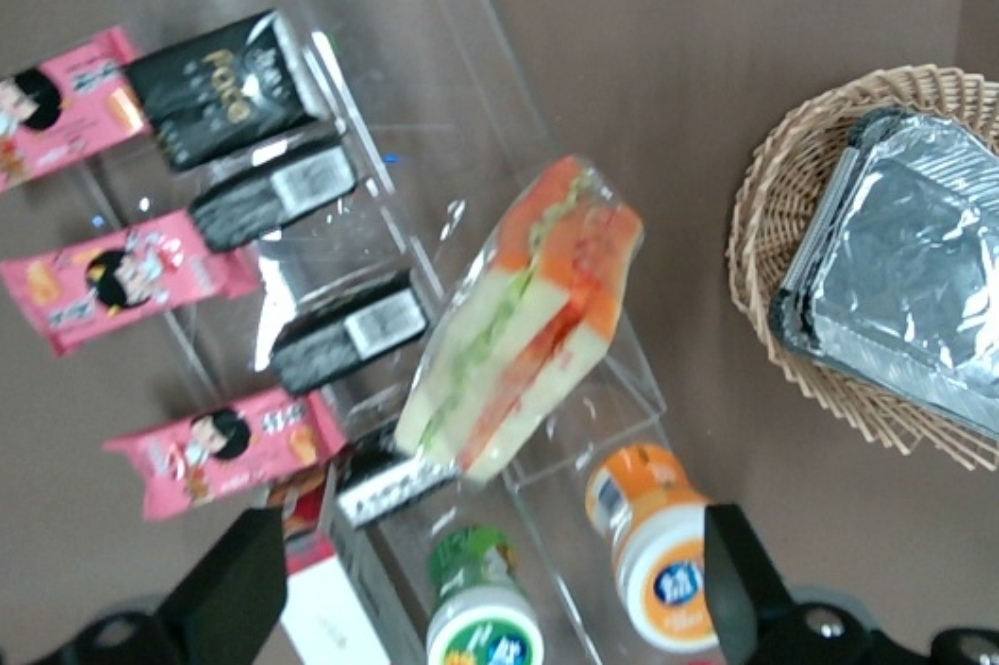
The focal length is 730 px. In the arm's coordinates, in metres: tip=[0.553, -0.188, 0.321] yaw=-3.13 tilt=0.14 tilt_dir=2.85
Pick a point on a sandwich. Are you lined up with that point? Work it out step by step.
Sandwich: at (522, 310)
Spot straight below the gripper: (480, 366)
Gap right in the image ≈ 0.013 m
Gap up in the image ≈ 0.025 m
Image right, in the arm's axes = (cos(yaw), sin(yaw)) = (cos(-3.13), sin(-3.13)) = (-1.000, -0.012)
Image up, in the arm's axes = (-sin(yaw), cos(yaw)) = (0.012, -1.000)
Move = gap right × image right + gap up × image up = 0.013 × (-1.000, -0.012) + 0.025 × (0.012, -1.000) = (-0.013, -0.025) m
Target = tip + move = (0.553, -0.188) + (-0.013, -0.025) = (0.540, -0.213) m
Length of the move = √((-0.013)² + (-0.025)²) = 0.028 m
Lined up (within 0.02 m)? 0.028 ≥ 0.02, so no
